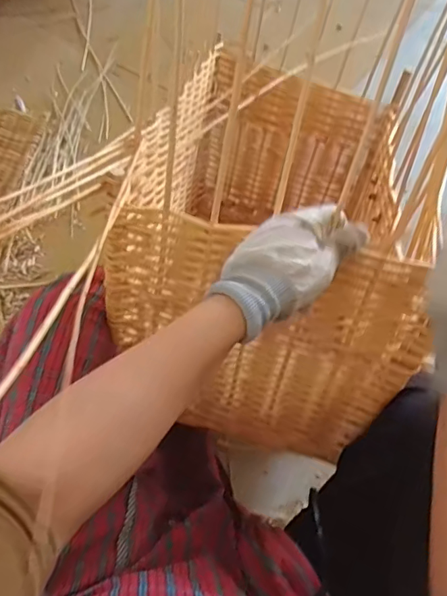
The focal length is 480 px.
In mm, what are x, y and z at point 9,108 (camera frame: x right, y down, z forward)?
(-510, -452, 1141)

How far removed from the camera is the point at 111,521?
492 millimetres

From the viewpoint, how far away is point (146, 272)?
20.58 inches

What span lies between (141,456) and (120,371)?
0.066m

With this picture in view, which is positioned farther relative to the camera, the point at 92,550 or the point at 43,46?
the point at 43,46

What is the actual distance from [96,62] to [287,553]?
117.0 cm

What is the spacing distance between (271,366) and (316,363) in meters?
0.052

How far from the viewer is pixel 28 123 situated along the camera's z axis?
110.9 centimetres

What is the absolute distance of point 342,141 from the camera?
0.910 meters

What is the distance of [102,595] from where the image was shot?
43.8 centimetres

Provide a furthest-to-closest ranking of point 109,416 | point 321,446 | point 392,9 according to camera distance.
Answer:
point 392,9 > point 321,446 > point 109,416

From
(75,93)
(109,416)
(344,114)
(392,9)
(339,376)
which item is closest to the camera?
(109,416)

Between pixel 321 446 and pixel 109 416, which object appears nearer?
pixel 109 416

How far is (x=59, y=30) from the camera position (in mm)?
1219

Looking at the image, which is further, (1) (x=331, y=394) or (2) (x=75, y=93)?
(2) (x=75, y=93)

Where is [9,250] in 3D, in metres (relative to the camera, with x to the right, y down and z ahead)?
(-0.458, -0.101, 1.019)

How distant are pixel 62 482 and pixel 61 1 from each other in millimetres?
1325

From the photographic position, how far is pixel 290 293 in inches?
15.18

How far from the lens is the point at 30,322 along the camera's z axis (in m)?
0.518

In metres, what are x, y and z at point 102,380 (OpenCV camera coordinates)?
(-0.090, 0.061, 0.353)

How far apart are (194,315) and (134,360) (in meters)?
0.057

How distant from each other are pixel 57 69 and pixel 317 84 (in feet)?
2.291

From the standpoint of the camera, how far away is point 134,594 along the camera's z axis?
0.432 metres
